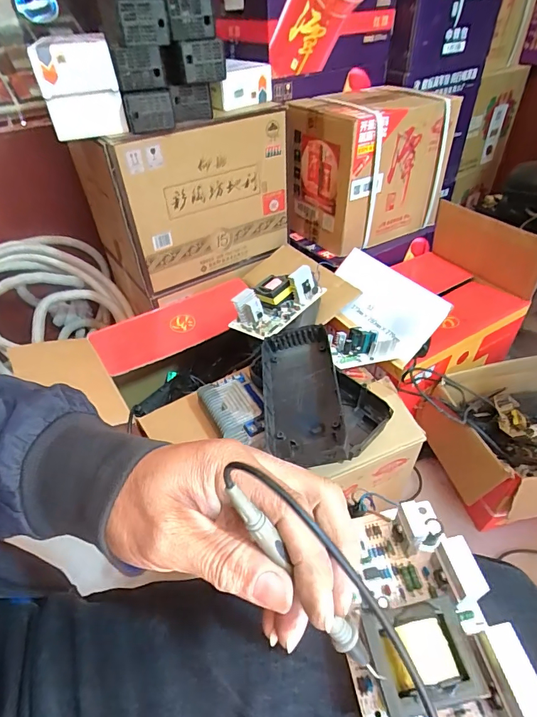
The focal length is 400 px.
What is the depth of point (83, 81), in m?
0.635
